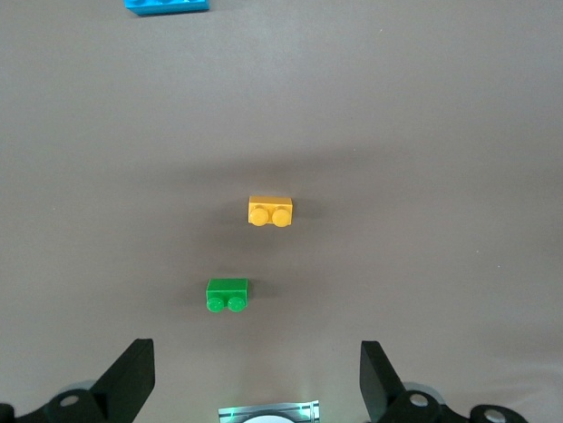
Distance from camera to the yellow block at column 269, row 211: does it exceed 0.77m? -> Nope.
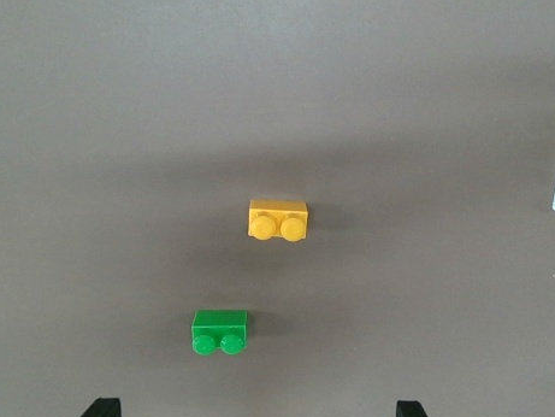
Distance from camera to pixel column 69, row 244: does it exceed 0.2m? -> Yep.
